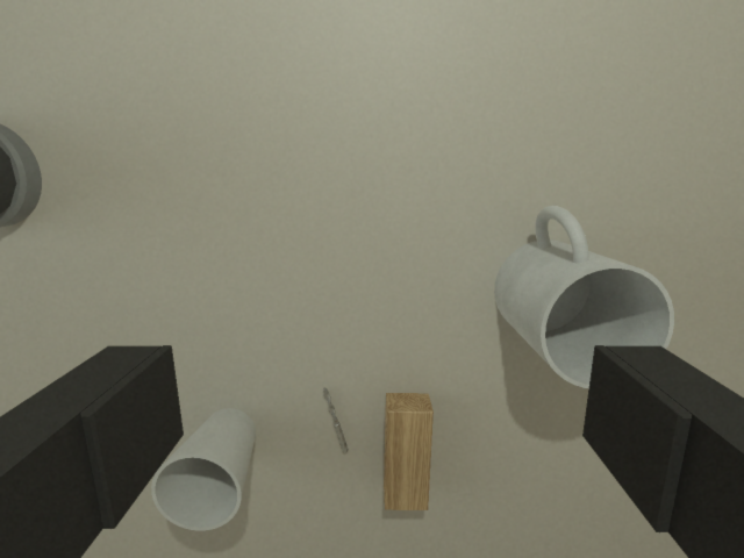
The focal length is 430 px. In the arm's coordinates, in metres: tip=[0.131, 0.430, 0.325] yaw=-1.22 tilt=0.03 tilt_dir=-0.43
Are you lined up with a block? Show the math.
Block: pixel (407, 451)
Going straight down, the gripper lands at: (373, 232)
Offset right in the image: about 0.032 m
Offset up in the image: about -0.196 m
Image right, in the arm's axes = (cos(yaw), sin(yaw)) = (cos(-1.22), sin(-1.22)) = (0.344, -0.939)
Image up, in the arm's axes = (-sin(yaw), cos(yaw)) = (0.939, 0.344)
Move = offset right * image right + offset up * image up = 0.032 * (0.344, -0.939) + (-0.196) * (0.939, 0.344) = (-0.173, -0.097) m
Target = tip + move = (0.131, 0.430) + (-0.173, -0.097) = (-0.042, 0.333) m
Distance to move = sqrt((-0.173)^2 + (-0.097)^2) = 0.198 m
Lined up (within 0.02 m)? 0.198 >= 0.02, so no
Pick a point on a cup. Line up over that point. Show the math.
Cup: pixel (205, 481)
Going straight down, the gripper lands at: (373, 232)
Offset right in the image: about -0.153 m
Offset up in the image: about -0.221 m
Image right, in the arm's axes = (cos(yaw), sin(yaw)) = (cos(-1.22), sin(-1.22)) = (0.344, -0.939)
Image up, in the arm's axes = (-sin(yaw), cos(yaw)) = (0.939, 0.344)
Move = offset right * image right + offset up * image up = -0.153 * (0.344, -0.939) + (-0.221) * (0.939, 0.344) = (-0.260, 0.068) m
Target = tip + move = (0.131, 0.430) + (-0.260, 0.068) = (-0.129, 0.498) m
Distance to move = sqrt((-0.260)^2 + 0.068^2) = 0.269 m
Lined up already (within 0.02 m)? 0.269 >= 0.02, so no
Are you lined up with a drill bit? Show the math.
Drill bit: pixel (335, 421)
Going straight down, the gripper lands at: (373, 232)
Offset right in the image: about -0.036 m
Offset up in the image: about -0.184 m
Image right, in the arm's axes = (cos(yaw), sin(yaw)) = (cos(-1.22), sin(-1.22)) = (0.344, -0.939)
Image up, in the arm's axes = (-sin(yaw), cos(yaw)) = (0.939, 0.344)
Move = offset right * image right + offset up * image up = -0.036 * (0.344, -0.939) + (-0.184) * (0.939, 0.344) = (-0.185, -0.029) m
Target = tip + move = (0.131, 0.430) + (-0.185, -0.029) = (-0.054, 0.401) m
Distance to move = sqrt((-0.185)^2 + (-0.029)^2) = 0.187 m
Lined up (within 0.02 m)? 0.187 >= 0.02, so no
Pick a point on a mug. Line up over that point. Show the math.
Mug: pixel (582, 305)
Going straight down, the gripper lands at: (373, 232)
Offset right in the image: about 0.192 m
Offset up in the image: about -0.066 m
Image right, in the arm's axes = (cos(yaw), sin(yaw)) = (cos(-1.22), sin(-1.22)) = (0.344, -0.939)
Image up, in the arm's axes = (-sin(yaw), cos(yaw)) = (0.939, 0.344)
Move = offset right * image right + offset up * image up = 0.192 * (0.344, -0.939) + (-0.066) * (0.939, 0.344) = (0.004, -0.203) m
Target = tip + move = (0.131, 0.430) + (0.004, -0.203) = (0.135, 0.227) m
Distance to move = sqrt(0.004^2 + (-0.203)^2) = 0.203 m
Lined up already (within 0.02 m)? 0.203 >= 0.02, so no
